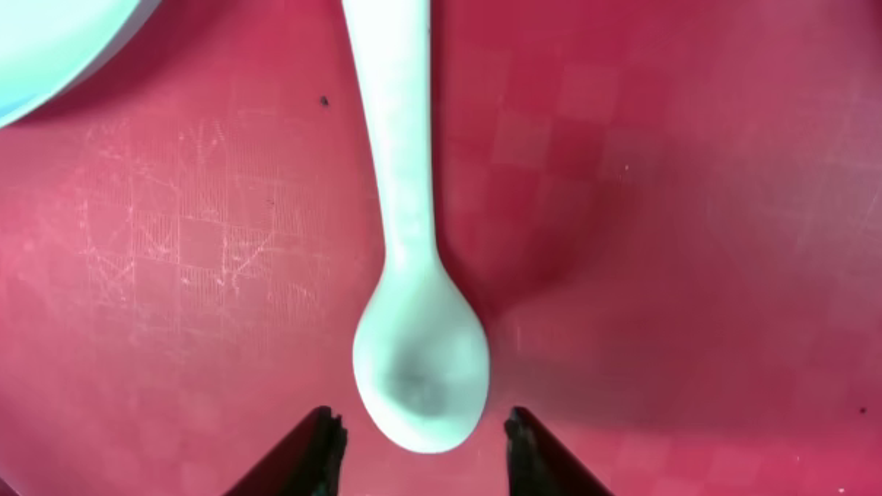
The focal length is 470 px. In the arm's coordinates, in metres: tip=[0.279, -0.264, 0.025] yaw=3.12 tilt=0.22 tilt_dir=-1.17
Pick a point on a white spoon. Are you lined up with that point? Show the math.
White spoon: pixel (419, 343)
Spot straight below the gripper: (429, 379)
Error right in the picture ≈ -0.003 m
Error up in the picture ≈ 0.009 m
Picture right, in the arm's axes = (cos(yaw), sin(yaw)) = (cos(3.12), sin(3.12)) = (-1.000, 0.022)
Picture up, in the arm's axes = (-sin(yaw), cos(yaw)) = (-0.022, -1.000)
Move = error right × picture right + error up × picture up = -0.003 × (-1.000, 0.022) + 0.009 × (-0.022, -1.000) = (0.003, -0.009) m
New position = tip + move = (0.279, -0.264) + (0.003, -0.009) = (0.282, -0.273) m
Distance to move = √(0.003² + (-0.009)²) = 0.009 m
Lined up (within 0.02 m)? 0.009 < 0.02, so yes
